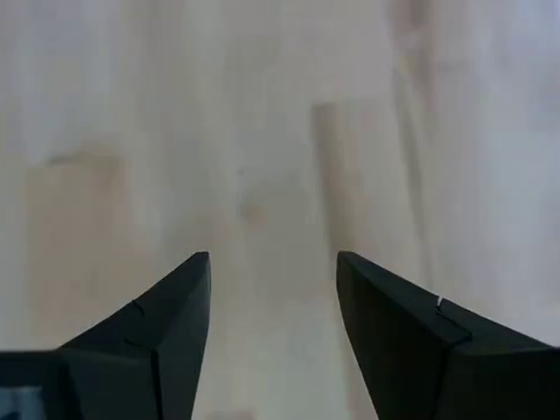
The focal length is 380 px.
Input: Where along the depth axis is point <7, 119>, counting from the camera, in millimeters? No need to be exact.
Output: Maybe 158 millimetres.
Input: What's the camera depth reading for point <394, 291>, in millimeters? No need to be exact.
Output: It's about 86 millimetres away.
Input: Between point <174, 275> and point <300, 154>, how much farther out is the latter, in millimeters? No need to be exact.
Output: Roughly 91 millimetres farther from the camera.
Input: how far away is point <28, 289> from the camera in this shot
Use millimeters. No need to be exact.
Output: Roughly 156 millimetres.
